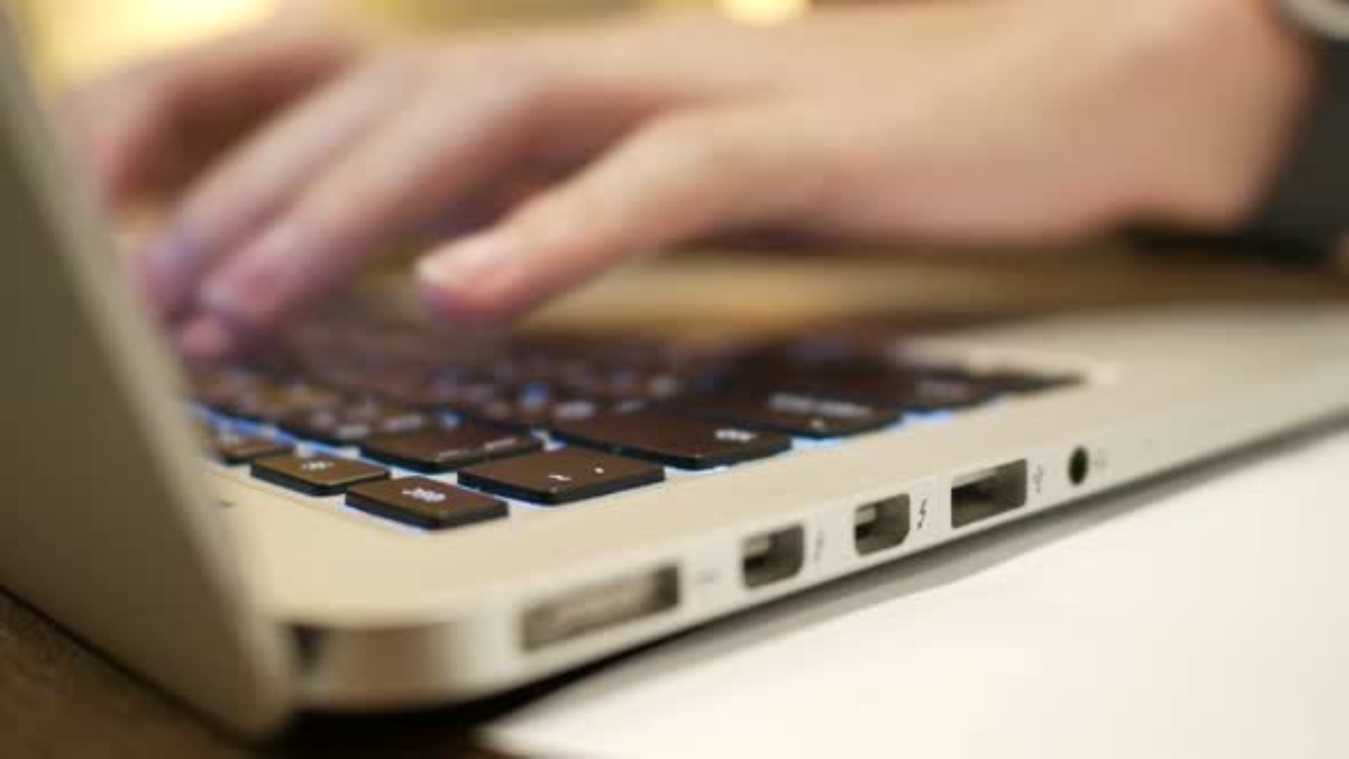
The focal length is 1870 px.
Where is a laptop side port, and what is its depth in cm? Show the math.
Location: (600, 606)
Edge pixels: (520, 632), (677, 584)
Apparent size = √((677 − 520)² + (632 − 584)²) = 164 px
Actual size ≈ 1.4 cm
Distance from the camera = focal length × actual size ÷ apparent size = 1870 × 1.4 ÷ 164 = 16.0 cm
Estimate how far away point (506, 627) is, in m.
0.159
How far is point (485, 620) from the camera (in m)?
0.157
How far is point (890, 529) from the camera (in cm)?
18.6
